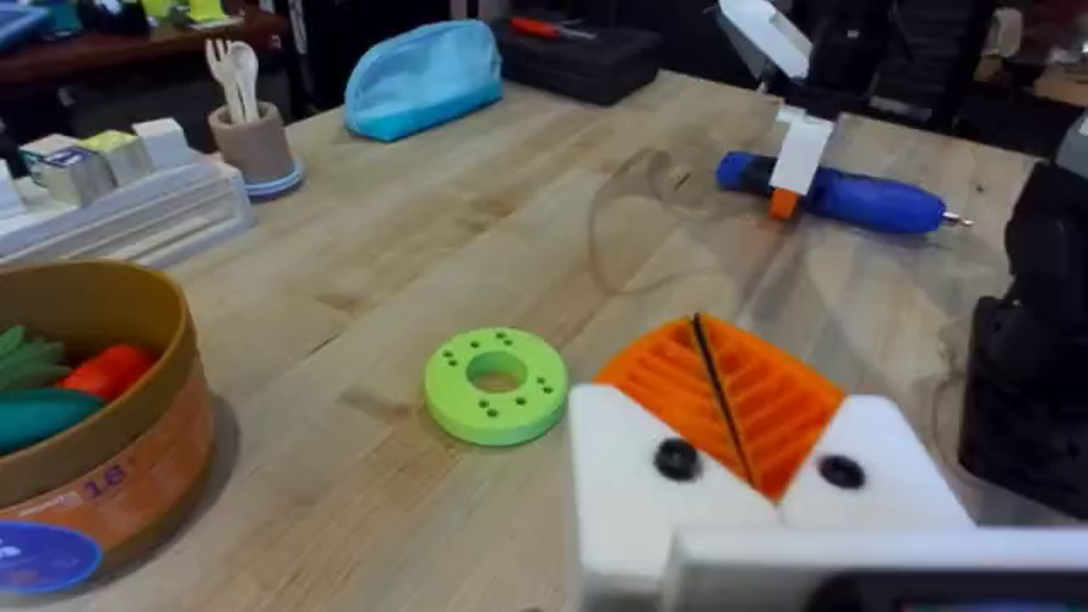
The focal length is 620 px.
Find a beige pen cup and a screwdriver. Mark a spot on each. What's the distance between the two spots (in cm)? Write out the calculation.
Beige pen cup: at (255, 150), depth ≈ 54.6 cm
Screwdriver: at (881, 204), depth ≈ 56.4 cm
Offset in the image plane ≈ 56.4 cm
Depth offset = 56.4 - 54.6 = 1.8 cm
Total distance = √(offset in the image plane² + depth offset²) = √(56.4² + 1.8²) = 56.4 cm
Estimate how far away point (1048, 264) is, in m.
0.324
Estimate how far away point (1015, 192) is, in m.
0.677
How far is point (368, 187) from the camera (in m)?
0.599
